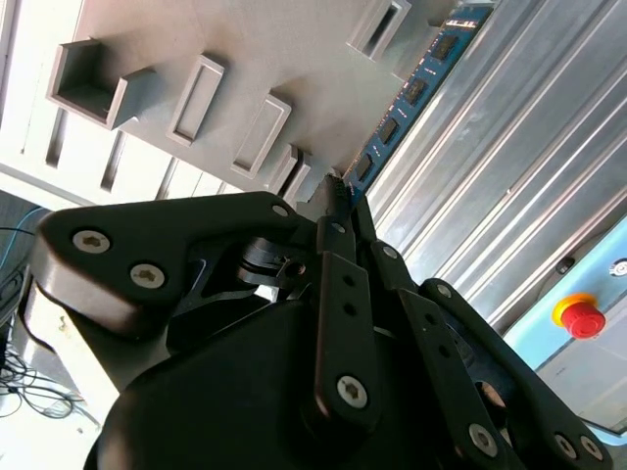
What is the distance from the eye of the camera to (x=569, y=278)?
312mm

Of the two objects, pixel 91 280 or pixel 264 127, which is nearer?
pixel 91 280

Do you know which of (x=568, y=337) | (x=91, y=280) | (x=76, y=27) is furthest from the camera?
(x=568, y=337)

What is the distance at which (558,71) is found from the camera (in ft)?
0.856

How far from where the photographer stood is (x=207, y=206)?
0.103 metres

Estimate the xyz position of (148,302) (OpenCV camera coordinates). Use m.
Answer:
(-0.030, 0.013, 0.071)

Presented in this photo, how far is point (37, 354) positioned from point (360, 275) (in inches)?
3.01

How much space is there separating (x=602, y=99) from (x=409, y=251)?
6.88 inches

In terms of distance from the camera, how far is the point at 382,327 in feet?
0.341

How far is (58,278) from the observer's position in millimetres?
71

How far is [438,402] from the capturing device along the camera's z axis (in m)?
0.073

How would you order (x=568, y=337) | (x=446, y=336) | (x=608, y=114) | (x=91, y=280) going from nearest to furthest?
1. (x=91, y=280)
2. (x=446, y=336)
3. (x=608, y=114)
4. (x=568, y=337)

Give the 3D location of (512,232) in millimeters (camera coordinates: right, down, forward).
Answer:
(168, 0, 323)

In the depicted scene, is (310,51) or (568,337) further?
(568,337)

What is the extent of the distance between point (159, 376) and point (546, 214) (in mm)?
336

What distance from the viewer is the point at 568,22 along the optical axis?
0.246m

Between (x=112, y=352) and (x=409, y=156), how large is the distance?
0.255 meters

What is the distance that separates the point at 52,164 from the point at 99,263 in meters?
0.267

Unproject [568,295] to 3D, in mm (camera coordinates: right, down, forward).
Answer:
(210, 52, 315)

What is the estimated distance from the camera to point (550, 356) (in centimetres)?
35.4

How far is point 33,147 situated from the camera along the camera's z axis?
0.905 feet

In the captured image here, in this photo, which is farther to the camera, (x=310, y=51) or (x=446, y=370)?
(x=310, y=51)
